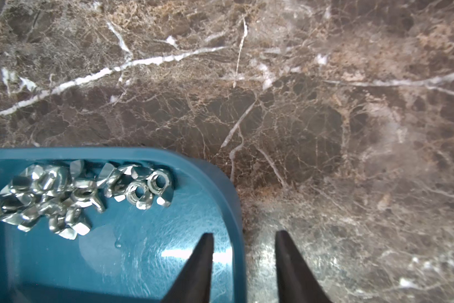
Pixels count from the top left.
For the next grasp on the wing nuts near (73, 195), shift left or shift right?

Left

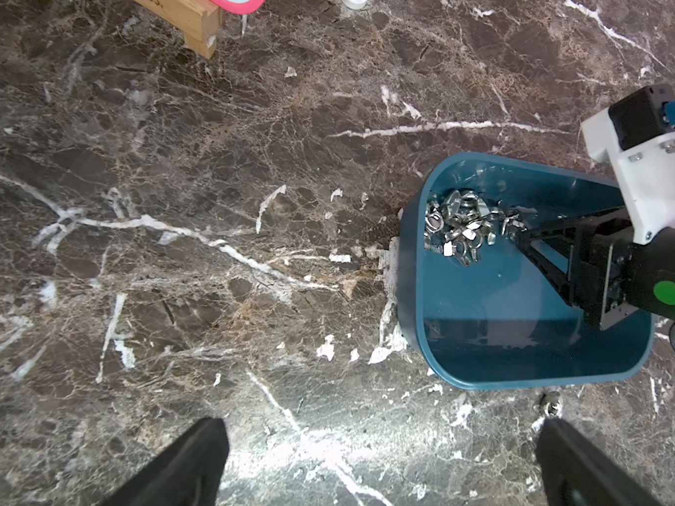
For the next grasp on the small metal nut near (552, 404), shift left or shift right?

Right

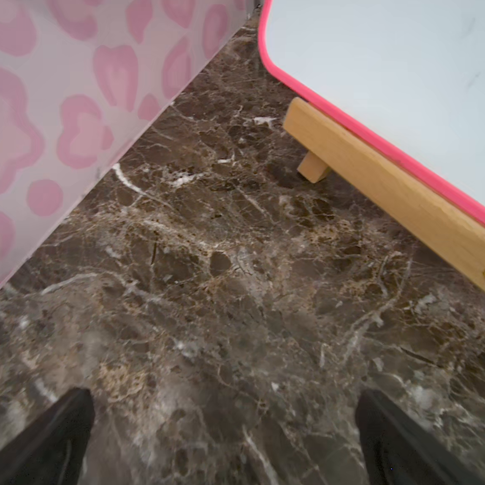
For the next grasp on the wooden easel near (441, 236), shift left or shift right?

Right

